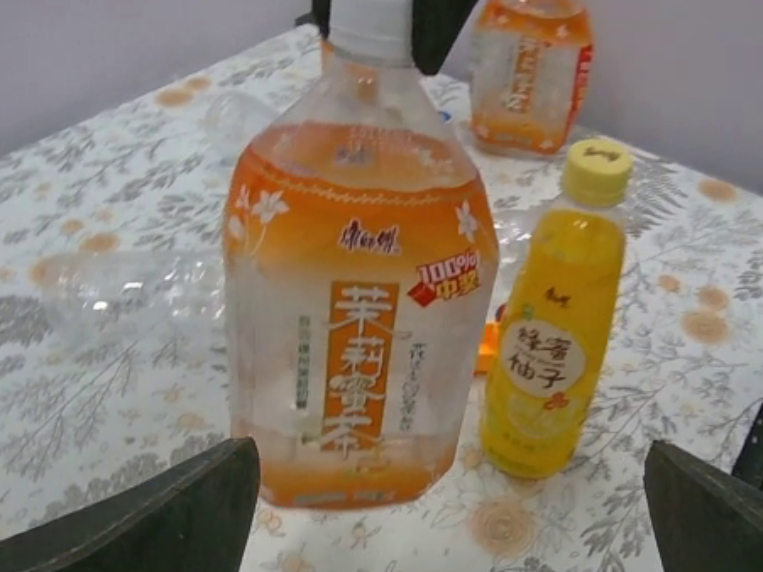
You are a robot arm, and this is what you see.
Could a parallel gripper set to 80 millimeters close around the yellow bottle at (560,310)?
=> yes
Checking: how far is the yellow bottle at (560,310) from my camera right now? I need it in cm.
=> 33.3 centimeters
